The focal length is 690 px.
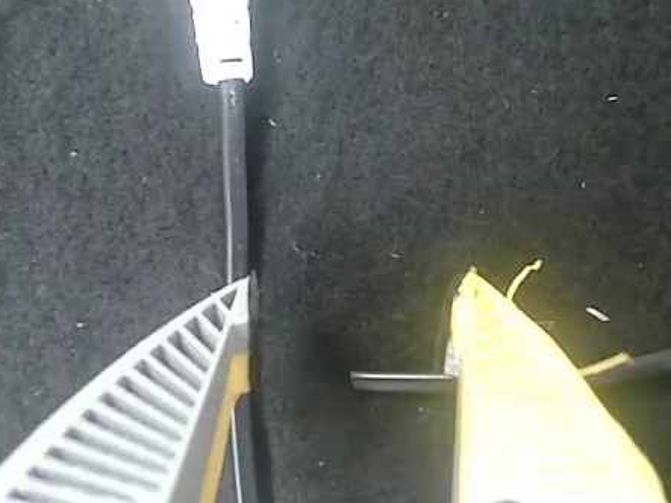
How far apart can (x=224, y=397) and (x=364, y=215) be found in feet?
0.16

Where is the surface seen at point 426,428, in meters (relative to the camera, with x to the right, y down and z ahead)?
(0.018, 0.034, 0.138)

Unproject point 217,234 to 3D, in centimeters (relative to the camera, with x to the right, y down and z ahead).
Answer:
(-2.4, -0.4, 14.0)

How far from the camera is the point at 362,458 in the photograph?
0.457ft

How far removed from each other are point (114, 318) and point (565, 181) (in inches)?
3.76

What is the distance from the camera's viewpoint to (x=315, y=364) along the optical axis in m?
0.14

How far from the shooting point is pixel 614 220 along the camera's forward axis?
13.6cm

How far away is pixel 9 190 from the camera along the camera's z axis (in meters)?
0.14

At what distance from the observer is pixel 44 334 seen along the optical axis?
0.14 metres

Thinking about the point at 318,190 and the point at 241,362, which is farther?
the point at 318,190

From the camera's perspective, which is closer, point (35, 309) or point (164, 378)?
point (164, 378)

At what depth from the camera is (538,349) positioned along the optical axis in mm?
110

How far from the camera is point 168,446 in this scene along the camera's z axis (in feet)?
0.29

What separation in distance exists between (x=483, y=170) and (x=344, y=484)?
0.223ft

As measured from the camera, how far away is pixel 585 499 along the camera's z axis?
82mm

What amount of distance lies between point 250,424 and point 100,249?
1.87 inches

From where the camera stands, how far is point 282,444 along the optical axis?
0.462 ft

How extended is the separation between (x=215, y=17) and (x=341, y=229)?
0.05 meters

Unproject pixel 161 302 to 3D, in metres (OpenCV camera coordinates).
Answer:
(-0.036, 0.010, 0.142)

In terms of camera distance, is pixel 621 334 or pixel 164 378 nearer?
pixel 164 378

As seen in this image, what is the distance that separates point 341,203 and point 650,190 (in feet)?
0.20
